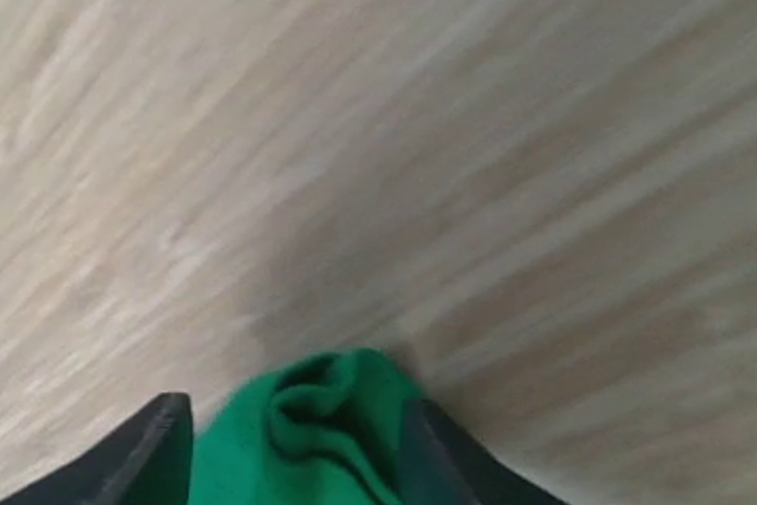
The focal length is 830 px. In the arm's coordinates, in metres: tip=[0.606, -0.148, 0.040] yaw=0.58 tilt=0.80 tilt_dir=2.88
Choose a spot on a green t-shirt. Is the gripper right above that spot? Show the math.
Green t-shirt: pixel (336, 410)
Going straight down, the gripper lands at: (326, 392)
Offset right in the image ~ 0.002 m
Offset up in the image ~ -0.004 m
Image right, in the arm's axes = (cos(yaw), sin(yaw)) = (cos(0.58), sin(0.58)) = (0.836, 0.548)
Image up, in the arm's axes = (-sin(yaw), cos(yaw)) = (-0.548, 0.836)
Move = offset right * image right + offset up * image up = 0.002 * (0.836, 0.548) + (-0.004) * (-0.548, 0.836) = (0.004, -0.002) m
Target = tip + move = (0.606, -0.148) + (0.004, -0.002) = (0.610, -0.150) m
Distance to move = sqrt(0.004**2 + (-0.002)**2) = 0.004 m
Lined up (within 0.02 m)? 0.004 < 0.02, so yes
